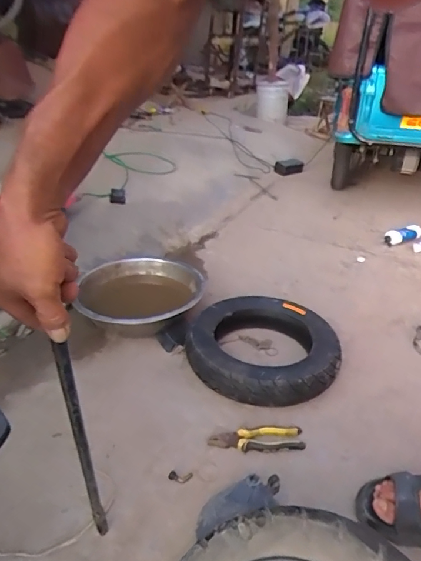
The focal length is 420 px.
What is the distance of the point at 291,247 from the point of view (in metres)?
1.884

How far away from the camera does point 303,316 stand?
1.171m

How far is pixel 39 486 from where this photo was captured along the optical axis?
0.776m

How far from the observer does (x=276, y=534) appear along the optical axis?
49.7 centimetres

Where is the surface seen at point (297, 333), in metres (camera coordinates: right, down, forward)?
(0.233, 0.141, 1.139)

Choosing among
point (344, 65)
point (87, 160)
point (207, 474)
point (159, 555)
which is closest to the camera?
point (87, 160)

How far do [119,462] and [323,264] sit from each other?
1244mm

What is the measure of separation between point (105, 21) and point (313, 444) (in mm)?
815

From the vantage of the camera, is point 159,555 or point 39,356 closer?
point 159,555

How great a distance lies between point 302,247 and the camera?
1887 mm

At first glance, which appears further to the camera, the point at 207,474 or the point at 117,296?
the point at 117,296

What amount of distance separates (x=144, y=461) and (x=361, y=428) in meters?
0.473

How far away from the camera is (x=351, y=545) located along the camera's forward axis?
0.471 m

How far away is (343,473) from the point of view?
815mm

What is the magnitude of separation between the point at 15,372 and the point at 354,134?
1625mm

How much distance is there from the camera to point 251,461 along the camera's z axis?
82.6cm

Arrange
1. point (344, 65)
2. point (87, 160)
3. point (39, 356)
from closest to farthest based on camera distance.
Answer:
point (87, 160) < point (39, 356) < point (344, 65)

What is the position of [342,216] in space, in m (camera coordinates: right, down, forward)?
(0.636, -0.308, 2.043)

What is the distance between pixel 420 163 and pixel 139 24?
2135mm

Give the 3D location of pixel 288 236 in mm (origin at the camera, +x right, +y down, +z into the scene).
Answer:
(359, -204, 1951)

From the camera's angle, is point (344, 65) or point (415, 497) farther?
point (344, 65)

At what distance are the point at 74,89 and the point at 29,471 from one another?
2.431ft

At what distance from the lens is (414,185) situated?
2085 millimetres
